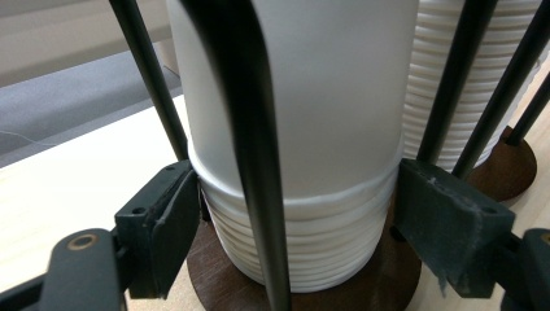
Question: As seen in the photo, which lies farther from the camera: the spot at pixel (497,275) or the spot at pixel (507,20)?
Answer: spot at pixel (507,20)

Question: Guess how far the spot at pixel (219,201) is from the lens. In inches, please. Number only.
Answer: 2.9

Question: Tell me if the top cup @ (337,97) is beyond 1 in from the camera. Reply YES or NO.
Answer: YES

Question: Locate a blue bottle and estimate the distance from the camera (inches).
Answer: not in frame

